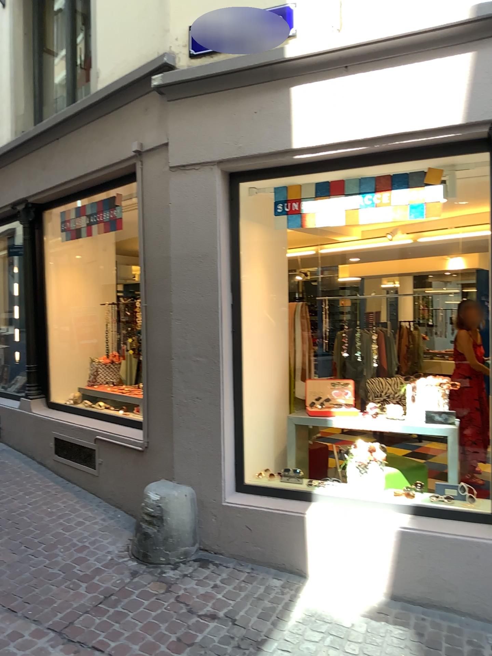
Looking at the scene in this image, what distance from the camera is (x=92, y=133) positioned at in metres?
4.52

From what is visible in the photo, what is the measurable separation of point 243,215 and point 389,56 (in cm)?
134

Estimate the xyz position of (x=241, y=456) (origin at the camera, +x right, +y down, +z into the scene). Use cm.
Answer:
(-4, 92, 385)

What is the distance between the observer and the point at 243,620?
2.99 m

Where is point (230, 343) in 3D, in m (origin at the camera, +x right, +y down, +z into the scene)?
(-0.11, 0.12, 3.72)

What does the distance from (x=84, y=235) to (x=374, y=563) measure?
142 inches

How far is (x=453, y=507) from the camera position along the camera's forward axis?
327 cm

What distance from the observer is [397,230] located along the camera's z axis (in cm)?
338

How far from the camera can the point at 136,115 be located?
4.03m

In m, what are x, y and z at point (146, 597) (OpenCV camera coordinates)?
(-0.58, 1.57, 3.16)

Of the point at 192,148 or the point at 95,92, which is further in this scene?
the point at 95,92

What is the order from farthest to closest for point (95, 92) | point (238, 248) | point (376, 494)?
point (95, 92), point (238, 248), point (376, 494)

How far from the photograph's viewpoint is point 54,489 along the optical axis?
4680 mm

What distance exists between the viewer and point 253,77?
11.4ft

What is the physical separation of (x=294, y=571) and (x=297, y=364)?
1.62 m

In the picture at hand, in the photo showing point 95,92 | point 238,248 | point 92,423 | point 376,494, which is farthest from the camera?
point 92,423

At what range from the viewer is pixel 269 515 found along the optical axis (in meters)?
3.58

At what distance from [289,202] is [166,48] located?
4.66 feet

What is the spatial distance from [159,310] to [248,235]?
2.72 feet

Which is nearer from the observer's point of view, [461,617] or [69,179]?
[461,617]

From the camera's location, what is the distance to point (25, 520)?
4.08 m

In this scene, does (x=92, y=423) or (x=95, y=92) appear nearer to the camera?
(x=95, y=92)

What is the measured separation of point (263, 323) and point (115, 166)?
5.64ft
